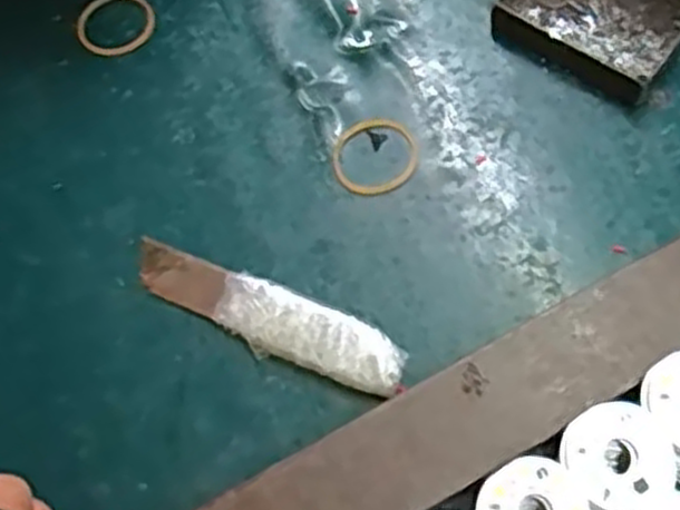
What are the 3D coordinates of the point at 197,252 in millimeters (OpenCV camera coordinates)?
(-52, -1, 312)

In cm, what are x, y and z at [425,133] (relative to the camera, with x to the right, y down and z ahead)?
(3.3, -4.7, 31.7)

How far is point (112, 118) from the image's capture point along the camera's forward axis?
336 mm

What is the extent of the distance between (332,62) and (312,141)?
3.7 cm

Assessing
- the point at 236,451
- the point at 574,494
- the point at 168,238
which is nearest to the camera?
the point at 574,494

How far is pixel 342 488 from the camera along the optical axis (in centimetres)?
26.2

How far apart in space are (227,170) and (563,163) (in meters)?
0.127

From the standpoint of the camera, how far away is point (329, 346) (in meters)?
0.285

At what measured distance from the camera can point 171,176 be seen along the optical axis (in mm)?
322

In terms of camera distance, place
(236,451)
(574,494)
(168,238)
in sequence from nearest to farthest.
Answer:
(574,494), (236,451), (168,238)

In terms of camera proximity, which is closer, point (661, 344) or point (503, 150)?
point (661, 344)

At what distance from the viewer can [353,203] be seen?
12.26 inches

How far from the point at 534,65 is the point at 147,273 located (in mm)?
168

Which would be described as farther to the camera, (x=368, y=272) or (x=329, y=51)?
(x=329, y=51)

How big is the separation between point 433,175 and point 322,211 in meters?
0.043

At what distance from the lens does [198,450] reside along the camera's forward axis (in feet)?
0.940

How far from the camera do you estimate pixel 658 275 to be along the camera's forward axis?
0.272 metres

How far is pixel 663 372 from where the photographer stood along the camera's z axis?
0.257 metres

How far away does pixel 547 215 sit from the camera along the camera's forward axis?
0.982 feet

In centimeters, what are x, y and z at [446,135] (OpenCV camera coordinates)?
(4.1, -4.6, 31.6)

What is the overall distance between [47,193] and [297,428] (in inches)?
5.19

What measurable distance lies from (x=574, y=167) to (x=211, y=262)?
0.454 ft
